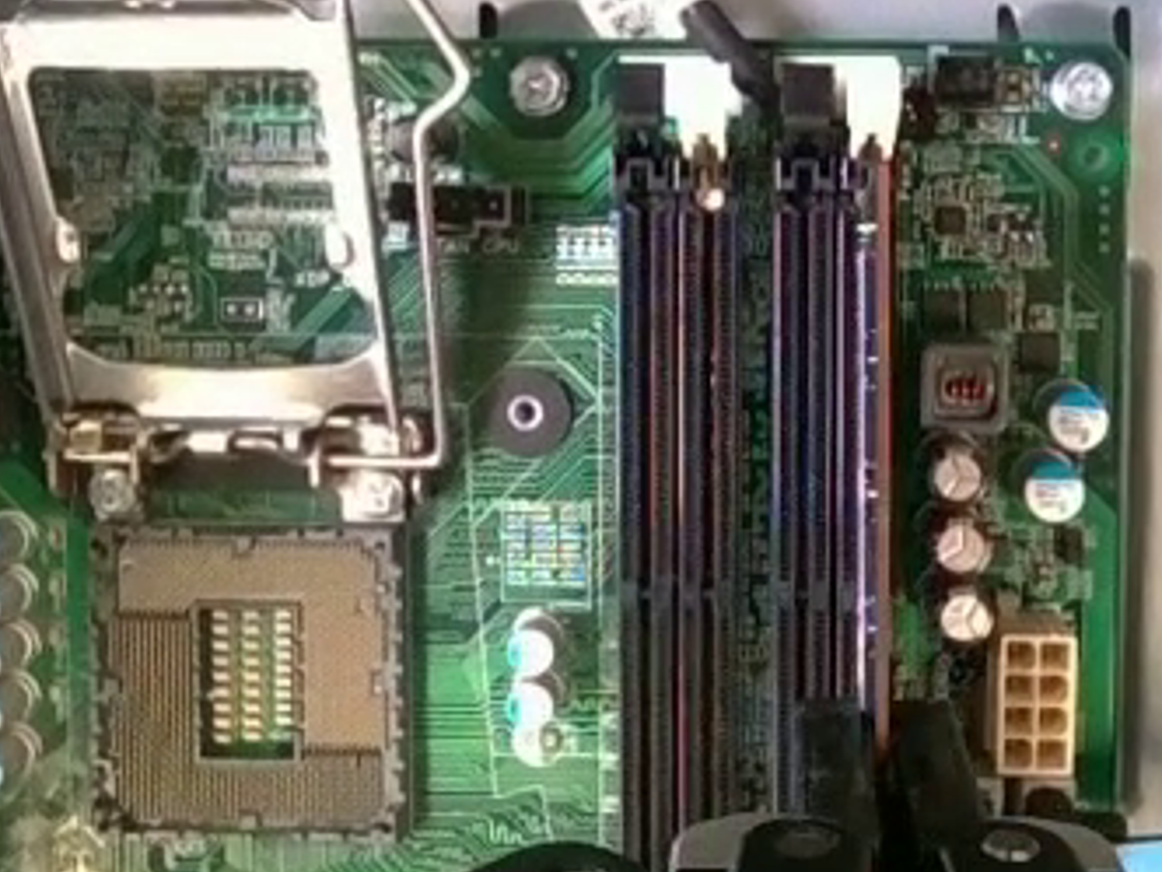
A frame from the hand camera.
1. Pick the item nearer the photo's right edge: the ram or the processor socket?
The ram.
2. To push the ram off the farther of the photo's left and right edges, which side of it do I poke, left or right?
Right.
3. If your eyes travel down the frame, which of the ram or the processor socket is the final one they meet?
The processor socket.
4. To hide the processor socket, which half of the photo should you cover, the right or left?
Left.
